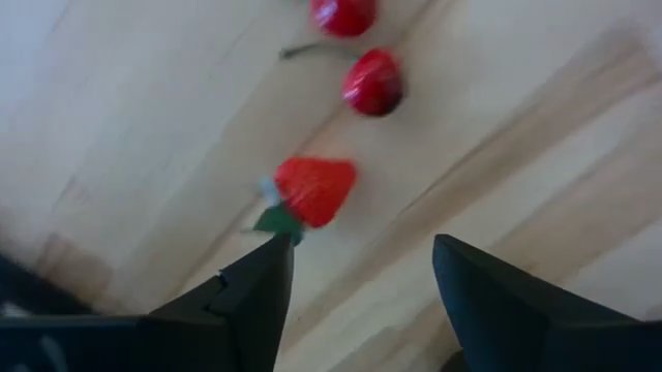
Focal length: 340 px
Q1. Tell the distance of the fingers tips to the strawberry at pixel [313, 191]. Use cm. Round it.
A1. 3

